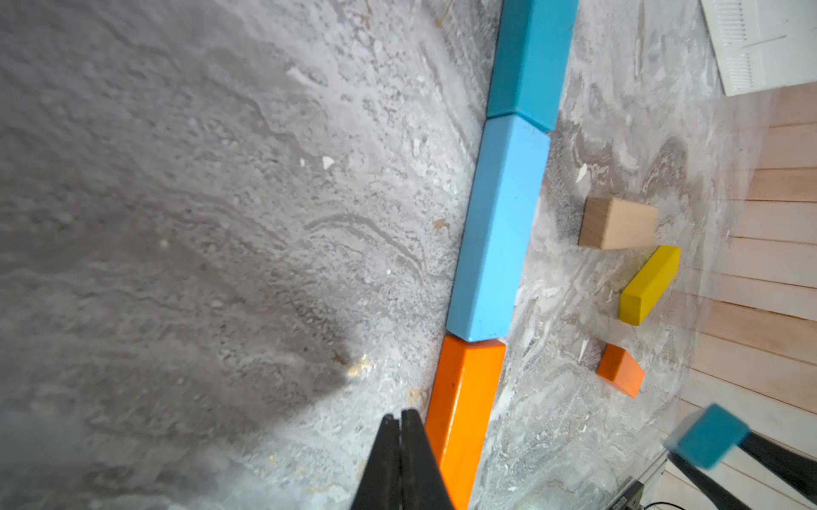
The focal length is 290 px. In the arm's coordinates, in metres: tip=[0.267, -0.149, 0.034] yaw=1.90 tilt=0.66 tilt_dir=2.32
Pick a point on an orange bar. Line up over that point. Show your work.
Orange bar: at (464, 420)
Where the gripper would land: (370, 388)
Error right in the image: about 0.039 m
Error up in the image: about -0.023 m
Image right, in the arm's axes = (cos(yaw), sin(yaw)) = (cos(1.90), sin(1.90)) = (-0.323, 0.946)
Image up, in the arm's axes = (-sin(yaw), cos(yaw)) = (-0.946, -0.323)
Move = error right * image right + error up * image up = 0.039 * (-0.323, 0.946) + (-0.023) * (-0.946, -0.323) = (0.009, 0.044) m
Goal = tip + move = (0.267, -0.149) + (0.009, 0.044) = (0.276, -0.105) m
Distance to move = sqrt(0.009^2 + 0.044^2) = 0.045 m
Lined up already (within 0.02 m)? 0.045 >= 0.02, so no
